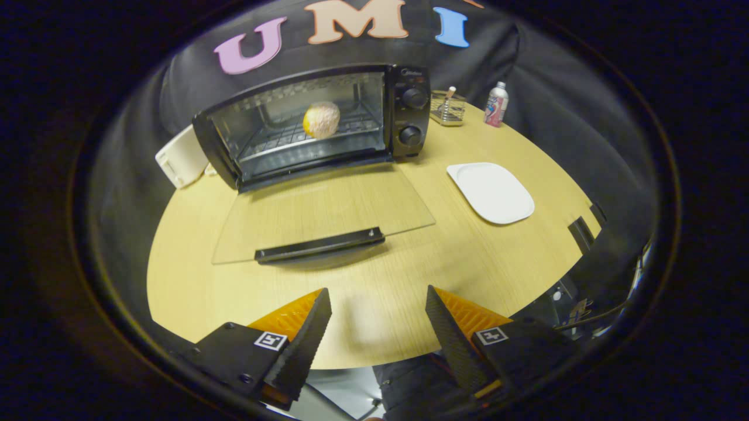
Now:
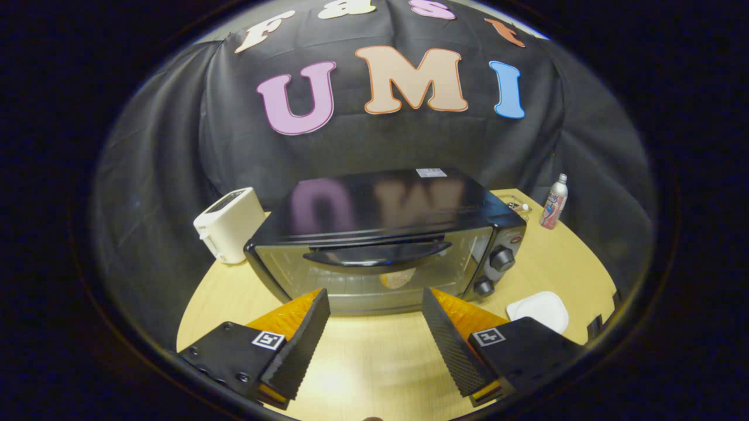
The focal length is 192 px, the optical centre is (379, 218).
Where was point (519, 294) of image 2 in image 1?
[459, 160]
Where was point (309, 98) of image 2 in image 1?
[259, 44]
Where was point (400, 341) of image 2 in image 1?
[331, 199]
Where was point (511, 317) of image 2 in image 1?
[454, 179]
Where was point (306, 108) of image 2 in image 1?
[256, 51]
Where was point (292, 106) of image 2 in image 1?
[244, 52]
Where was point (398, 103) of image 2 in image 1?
[339, 34]
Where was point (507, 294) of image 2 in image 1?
[445, 160]
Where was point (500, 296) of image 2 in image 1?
[438, 161]
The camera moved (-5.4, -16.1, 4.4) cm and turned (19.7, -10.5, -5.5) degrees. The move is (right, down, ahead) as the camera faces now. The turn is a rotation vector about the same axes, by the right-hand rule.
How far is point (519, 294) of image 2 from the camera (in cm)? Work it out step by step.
Match in image 1: (459, 160)
Lens distortion: too large to triangulate
Depth by eye: about 27.3 cm
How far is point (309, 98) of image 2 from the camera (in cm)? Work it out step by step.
Match in image 1: (259, 44)
Lens distortion: too large to triangulate
Depth by eye: about 48.6 cm
